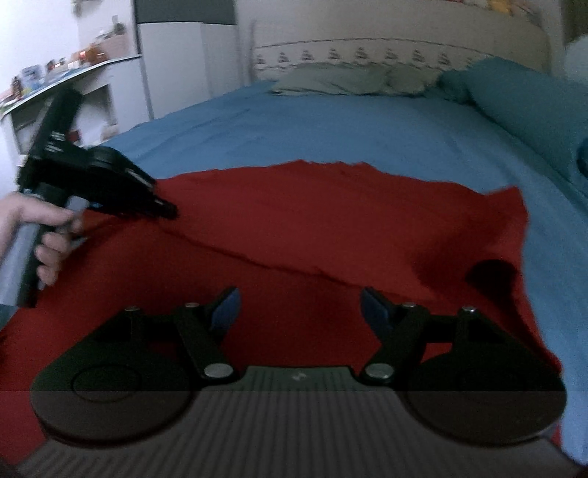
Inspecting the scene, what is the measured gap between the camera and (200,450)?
0.036 m

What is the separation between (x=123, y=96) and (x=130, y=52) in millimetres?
217

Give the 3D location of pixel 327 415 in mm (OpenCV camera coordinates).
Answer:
(6, 36, 45)

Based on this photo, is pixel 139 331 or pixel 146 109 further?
pixel 146 109

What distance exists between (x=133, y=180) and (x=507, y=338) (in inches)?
9.34

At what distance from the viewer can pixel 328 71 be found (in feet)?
3.345

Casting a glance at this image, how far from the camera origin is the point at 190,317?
8.6cm

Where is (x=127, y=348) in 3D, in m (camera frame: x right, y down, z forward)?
(-0.047, 0.031, 0.059)

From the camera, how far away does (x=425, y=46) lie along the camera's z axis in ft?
3.513

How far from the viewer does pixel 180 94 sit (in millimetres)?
1168

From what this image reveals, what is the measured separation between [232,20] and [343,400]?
78.94 inches

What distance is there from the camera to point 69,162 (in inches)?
5.63

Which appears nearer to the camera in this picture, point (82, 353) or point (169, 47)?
point (82, 353)

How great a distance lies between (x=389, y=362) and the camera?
0.062 metres

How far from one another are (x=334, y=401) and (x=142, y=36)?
1407 mm

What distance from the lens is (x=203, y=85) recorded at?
130.2 cm

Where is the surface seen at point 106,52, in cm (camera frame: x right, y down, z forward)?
(-82.5, -77.4, 75.2)

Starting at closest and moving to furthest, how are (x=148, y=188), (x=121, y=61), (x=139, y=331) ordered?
(x=139, y=331), (x=148, y=188), (x=121, y=61)

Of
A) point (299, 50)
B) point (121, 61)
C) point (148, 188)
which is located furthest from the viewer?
point (299, 50)

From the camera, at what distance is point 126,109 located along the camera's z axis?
89.0 centimetres

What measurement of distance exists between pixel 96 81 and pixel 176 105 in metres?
0.448

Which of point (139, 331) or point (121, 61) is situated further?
point (121, 61)

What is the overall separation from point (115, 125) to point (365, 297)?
118.1 cm
